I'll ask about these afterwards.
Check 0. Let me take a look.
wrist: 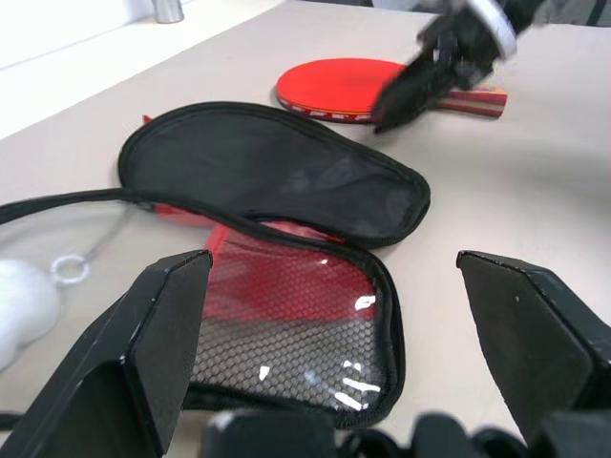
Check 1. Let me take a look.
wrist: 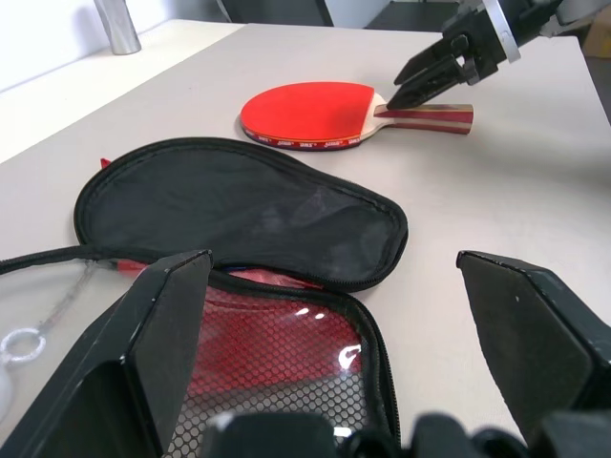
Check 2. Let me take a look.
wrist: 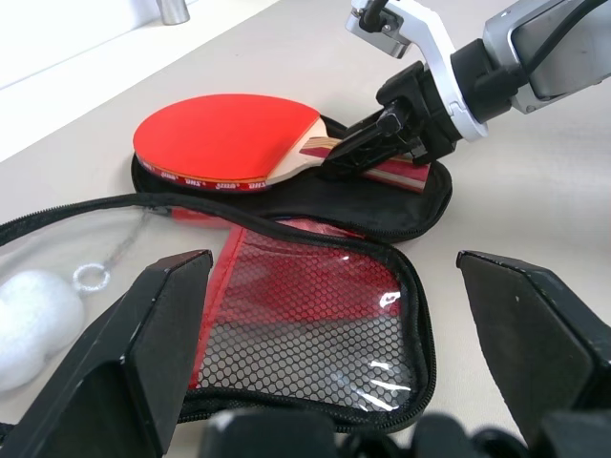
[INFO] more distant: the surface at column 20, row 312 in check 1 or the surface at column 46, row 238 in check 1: The surface at column 46, row 238 in check 1.
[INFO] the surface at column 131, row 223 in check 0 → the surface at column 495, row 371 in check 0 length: 258 millimetres.
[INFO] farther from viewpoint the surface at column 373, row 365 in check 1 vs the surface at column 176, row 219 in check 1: The surface at column 176, row 219 in check 1.
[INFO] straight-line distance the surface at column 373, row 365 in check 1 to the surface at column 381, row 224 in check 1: 115 millimetres.
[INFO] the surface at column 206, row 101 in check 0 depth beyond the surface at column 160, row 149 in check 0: 80 millimetres.
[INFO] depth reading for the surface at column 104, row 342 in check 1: 61 millimetres.
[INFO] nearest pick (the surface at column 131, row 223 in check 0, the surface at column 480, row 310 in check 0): The surface at column 480, row 310 in check 0.
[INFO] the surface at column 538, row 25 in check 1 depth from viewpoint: 310 millimetres.
